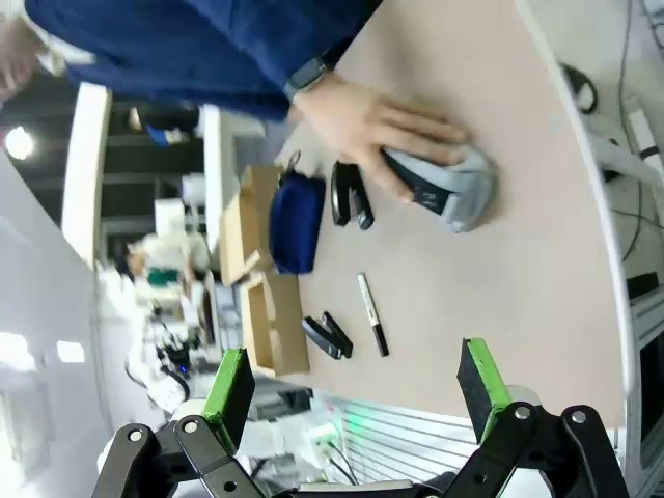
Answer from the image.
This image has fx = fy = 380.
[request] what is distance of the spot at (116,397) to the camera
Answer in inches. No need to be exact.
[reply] 186 inches
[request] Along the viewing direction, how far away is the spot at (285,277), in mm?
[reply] 883 millimetres
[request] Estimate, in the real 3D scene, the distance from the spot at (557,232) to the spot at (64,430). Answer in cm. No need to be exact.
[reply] 420 centimetres
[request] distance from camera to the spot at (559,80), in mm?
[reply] 275 millimetres
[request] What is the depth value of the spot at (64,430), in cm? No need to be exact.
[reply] 280 centimetres
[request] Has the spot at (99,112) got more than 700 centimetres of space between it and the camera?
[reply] nope
